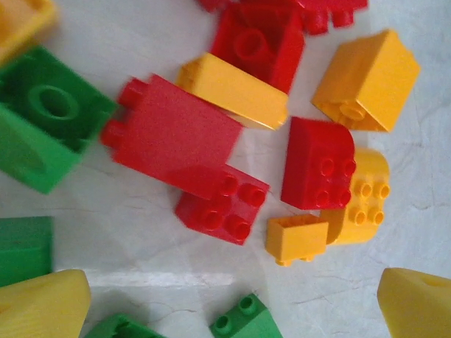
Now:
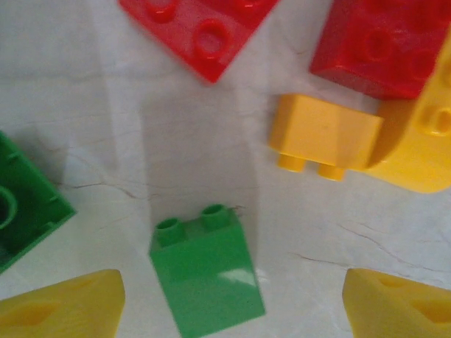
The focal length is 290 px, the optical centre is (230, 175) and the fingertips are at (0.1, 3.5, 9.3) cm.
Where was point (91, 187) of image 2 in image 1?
[167, 316]
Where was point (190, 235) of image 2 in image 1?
[238, 325]
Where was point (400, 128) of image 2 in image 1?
[339, 224]
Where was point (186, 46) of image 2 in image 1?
[224, 233]
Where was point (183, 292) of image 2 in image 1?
out of view
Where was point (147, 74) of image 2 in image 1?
[189, 239]
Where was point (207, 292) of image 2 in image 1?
out of view
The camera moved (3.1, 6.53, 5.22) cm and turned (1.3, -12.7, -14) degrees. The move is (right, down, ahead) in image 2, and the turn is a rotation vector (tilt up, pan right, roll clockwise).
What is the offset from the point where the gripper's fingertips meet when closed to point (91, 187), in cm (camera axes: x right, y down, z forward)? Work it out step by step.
In image 1: (167, 316)
Lens distortion: small
Corrected for the turn = (167, 316) rotated by (-1.3, 12.7, 14) degrees = (199, 308)
Shift in y = 308 - 187 = 121 px
Pixels from centre = 308 - 175 = 133 px
Depth = (focal length * move down - pixels from centre * move ahead) / shift = (290 * 6.53 - 133 * 5.22) / 121 = (1893.7 - 694.26) / 121 = 1199.44 / 121 = 9.9 cm
Right of the camera = (x - centre x) * depth / focal length = (91 - 230) * 9.9 / 290 = -4.7 cm
Down from the camera = (y - centre y) * depth / focal length = (187 - 175) * 9.9 / 290 = 0.4 cm
Offset = (right, down, depth) - fingertips = (-4.7, 0.4, 9.9) - (0.1, 3.5, 9.3) = (-4.8, -3.1, 0.6) cm
Between the fingers? no
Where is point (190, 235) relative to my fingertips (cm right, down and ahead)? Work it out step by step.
In image 1: (238, 325)
Lens distortion: small
Corrected for the turn = (238, 325) rotated by (-1.3, 12.7, 14) degrees = (265, 341)
Shift in y = 341 - 235 = 106 px
Pixels from centre = 341 - 175 = 166 px
Depth = (focal length * move down - pixels from centre * move ahead) / shift = (290 * 6.53 - 166 * 5.22) / 106 = (1893.7 - 866.52) / 106 = 1027.18 / 106 = 9.7 cm
Right of the camera = (x - centre x) * depth / focal length = (190 - 230) * 9.7 / 290 = -1.3 cm
Down from the camera = (y - centre y) * depth / focal length = (235 - 175) * 9.7 / 290 = 2.0 cm
Offset = (right, down, depth) - fingertips = (-1.3, 2.0, 9.7) - (0.1, 3.5, 9.3) = (-1.4, -1.5, 0.4) cm
Between the fingers? maybe
